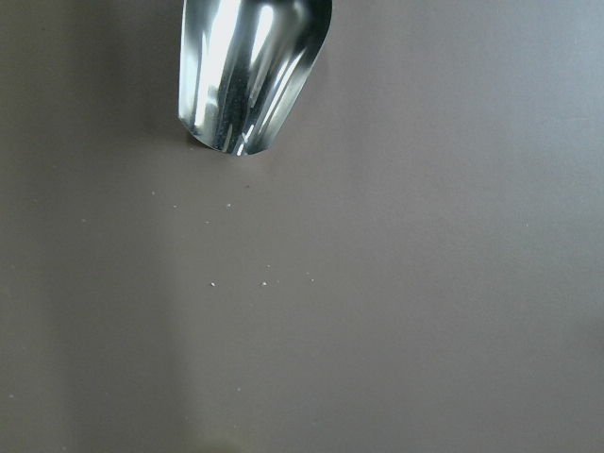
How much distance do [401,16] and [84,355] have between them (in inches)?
14.02

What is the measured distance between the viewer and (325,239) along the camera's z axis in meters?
0.345

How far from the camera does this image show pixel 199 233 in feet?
1.096

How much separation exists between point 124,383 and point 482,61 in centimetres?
37.8

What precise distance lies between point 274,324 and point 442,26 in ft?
0.881

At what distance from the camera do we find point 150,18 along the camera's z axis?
0.318 m

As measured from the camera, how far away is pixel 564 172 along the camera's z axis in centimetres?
36.3

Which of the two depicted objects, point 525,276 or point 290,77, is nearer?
point 290,77

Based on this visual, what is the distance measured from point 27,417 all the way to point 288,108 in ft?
1.000

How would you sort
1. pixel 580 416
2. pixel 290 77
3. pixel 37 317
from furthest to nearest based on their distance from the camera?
pixel 580 416 → pixel 37 317 → pixel 290 77

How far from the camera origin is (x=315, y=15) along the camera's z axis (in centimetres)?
29.7

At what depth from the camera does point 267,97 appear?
1.007ft

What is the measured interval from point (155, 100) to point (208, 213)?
0.092m

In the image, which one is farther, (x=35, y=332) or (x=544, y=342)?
(x=544, y=342)

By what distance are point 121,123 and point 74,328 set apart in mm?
159

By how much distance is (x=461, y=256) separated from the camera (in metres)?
0.359

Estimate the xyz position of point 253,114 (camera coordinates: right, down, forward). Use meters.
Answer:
(-0.035, -0.079, 0.310)

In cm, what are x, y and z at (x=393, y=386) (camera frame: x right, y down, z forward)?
(7.4, 13.4, 36.1)

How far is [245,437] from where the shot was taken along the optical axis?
0.351 meters

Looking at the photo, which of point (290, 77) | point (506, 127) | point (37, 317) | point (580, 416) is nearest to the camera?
point (290, 77)

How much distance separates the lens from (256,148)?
0.314 meters

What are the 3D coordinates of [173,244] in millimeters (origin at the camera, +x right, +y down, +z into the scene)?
(-99, 15, 333)

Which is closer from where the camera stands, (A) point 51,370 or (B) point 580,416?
(A) point 51,370
